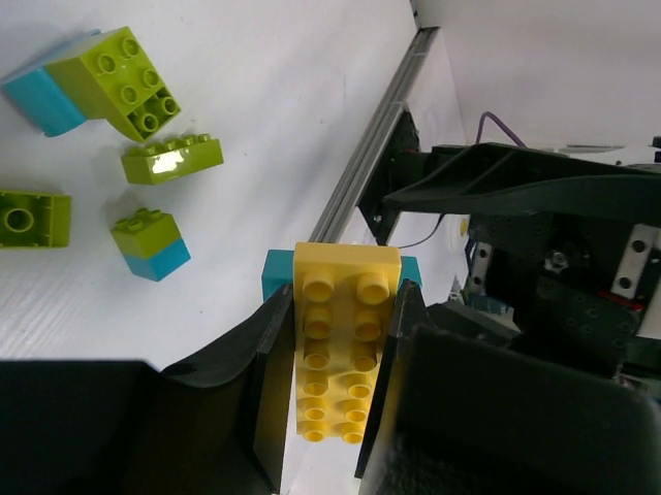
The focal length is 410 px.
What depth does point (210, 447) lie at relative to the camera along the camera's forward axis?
0.184ft

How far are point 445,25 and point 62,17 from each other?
2.033 ft

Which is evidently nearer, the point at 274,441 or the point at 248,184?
the point at 274,441

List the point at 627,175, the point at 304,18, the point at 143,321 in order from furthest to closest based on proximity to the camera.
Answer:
the point at 304,18 → the point at 143,321 → the point at 627,175

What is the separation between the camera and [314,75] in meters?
0.44

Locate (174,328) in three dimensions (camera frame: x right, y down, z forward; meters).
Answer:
(-0.130, 0.064, 0.337)

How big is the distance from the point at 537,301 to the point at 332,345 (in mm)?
148

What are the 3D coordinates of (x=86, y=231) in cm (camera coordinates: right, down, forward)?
(-16.2, -1.3, 26.7)

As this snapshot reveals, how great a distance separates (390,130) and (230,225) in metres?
0.30

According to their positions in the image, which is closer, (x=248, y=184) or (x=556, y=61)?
(x=248, y=184)

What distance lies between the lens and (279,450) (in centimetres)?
10.5

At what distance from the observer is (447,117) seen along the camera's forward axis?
0.77 meters

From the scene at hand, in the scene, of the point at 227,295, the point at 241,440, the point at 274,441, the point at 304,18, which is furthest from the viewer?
the point at 304,18

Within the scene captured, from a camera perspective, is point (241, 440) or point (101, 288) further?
point (101, 288)

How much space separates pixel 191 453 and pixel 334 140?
0.47 meters

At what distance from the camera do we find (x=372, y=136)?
558 mm

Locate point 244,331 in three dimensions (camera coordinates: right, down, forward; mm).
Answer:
(-21, 20, 100)

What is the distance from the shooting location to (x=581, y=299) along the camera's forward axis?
21.0 centimetres

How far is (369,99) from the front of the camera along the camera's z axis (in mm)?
543

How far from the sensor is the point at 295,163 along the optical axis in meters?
0.43

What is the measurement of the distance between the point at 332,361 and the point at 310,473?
1.598 feet

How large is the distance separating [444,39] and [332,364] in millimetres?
725

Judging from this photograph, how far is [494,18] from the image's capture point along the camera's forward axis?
641 mm
